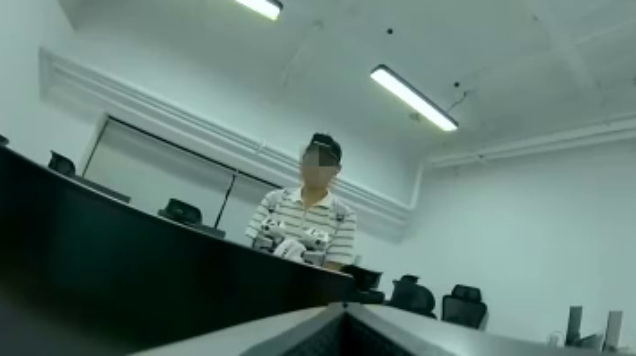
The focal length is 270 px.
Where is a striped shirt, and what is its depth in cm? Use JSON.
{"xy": [328, 215], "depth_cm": 123.1}
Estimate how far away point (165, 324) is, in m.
0.236
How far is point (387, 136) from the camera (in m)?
4.266
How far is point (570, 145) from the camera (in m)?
2.432
